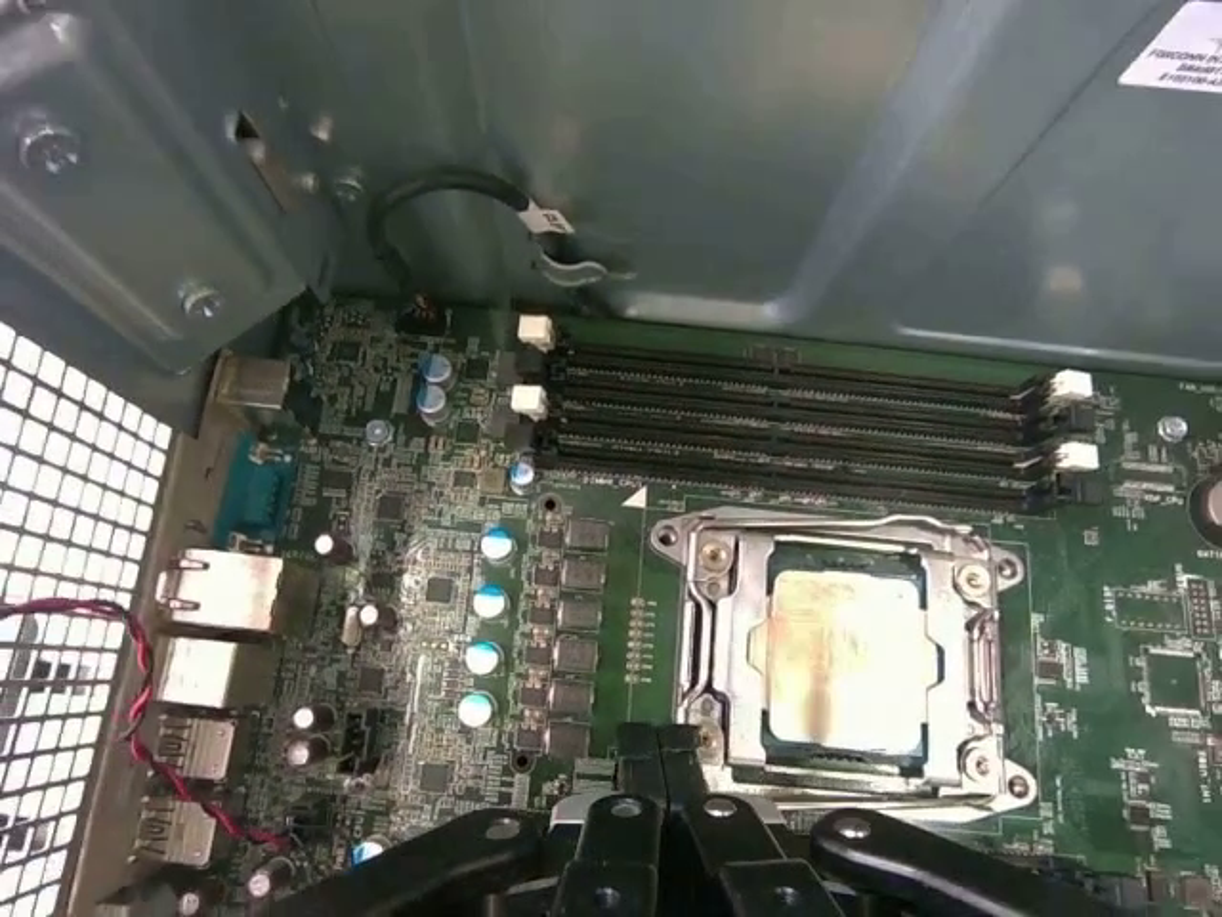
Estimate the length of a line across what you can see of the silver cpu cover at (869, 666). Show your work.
Actual span ≈ 8.2 cm
Opposite edges: (681, 658), (999, 672)
Span in pixels = √((999 - 681)² + (672 - 658)²) = 318 px
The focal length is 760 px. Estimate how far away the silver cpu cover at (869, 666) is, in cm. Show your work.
Depth = focal length × actual span / span in pixels = 760 × 8.2 / 318 = 19.6 cm
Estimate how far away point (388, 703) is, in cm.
19.1
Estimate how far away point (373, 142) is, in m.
0.158
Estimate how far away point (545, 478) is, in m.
0.208
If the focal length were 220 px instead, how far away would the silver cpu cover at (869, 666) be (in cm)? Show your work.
Depth = focal length × actual span / span in pixels = 220 × 8.2 / 318 = 5.7 cm
